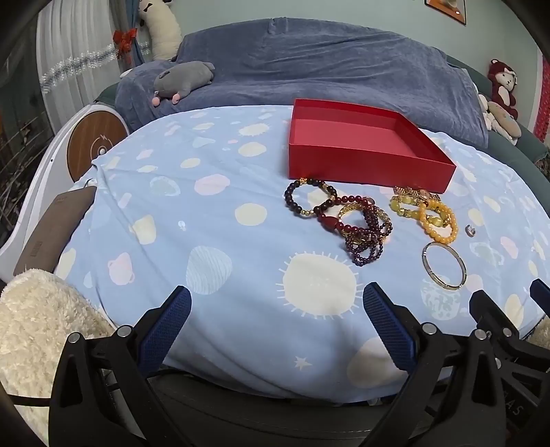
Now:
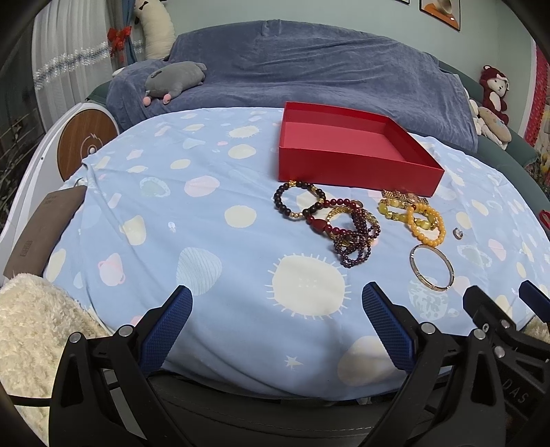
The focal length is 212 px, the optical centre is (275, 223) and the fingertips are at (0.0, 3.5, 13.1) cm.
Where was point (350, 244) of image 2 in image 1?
[361, 242]
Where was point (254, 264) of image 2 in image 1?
[264, 263]
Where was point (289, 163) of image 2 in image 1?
[299, 160]
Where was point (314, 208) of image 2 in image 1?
[325, 205]
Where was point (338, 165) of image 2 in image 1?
[349, 162]
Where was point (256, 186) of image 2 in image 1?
[266, 184]
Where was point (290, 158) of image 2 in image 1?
[301, 155]
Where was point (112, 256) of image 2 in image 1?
[122, 256]
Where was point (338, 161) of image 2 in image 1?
[349, 157]
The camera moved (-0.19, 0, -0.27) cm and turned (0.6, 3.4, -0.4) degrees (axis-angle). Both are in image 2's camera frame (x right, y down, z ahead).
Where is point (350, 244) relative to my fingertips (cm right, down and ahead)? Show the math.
Match in image 1: (361, 242)
Lens distortion: small
Corrected for the turn = (361, 242) rotated by (-0.6, -3.4, 0.4) degrees = (347, 244)
Parallax in x = 347 - 350 = -3 px, too small to triangulate
Estimated depth ≈ 19.2 cm
Right of the camera ≈ 7.1 cm
Down from the camera ≈ 2.0 cm
Offset = (right, down, depth) - fingertips = (7.1, 2.0, 19.2) - (0.0, 3.5, 13.1) = (7.1, -1.5, 6.1) cm
Would closing now pinch that exact spot? no
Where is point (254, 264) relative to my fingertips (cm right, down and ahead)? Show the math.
Match in image 1: (264, 263)
Lens distortion: small
Corrected for the turn = (264, 263) rotated by (-0.6, -3.4, 0.4) degrees = (251, 265)
Parallax in x = 251 - 254 = -3 px, too small to triangulate
Estimated depth ≈ 18.1 cm
Right of the camera = (x - centre x) · depth / focal length = (254 - 275) · 18.1 / 212 = -1.8 cm
Down from the camera = (y - centre y) · depth / focal length = (264 - 223) · 18.1 / 212 = 3.5 cm
Offset = (right, down, depth) - fingertips = (-1.8, 3.5, 18.1) - (0.0, 3.5, 13.1) = (-1.8, 0.0, 5.0) cm
Would closing now pinch that exact spot? no
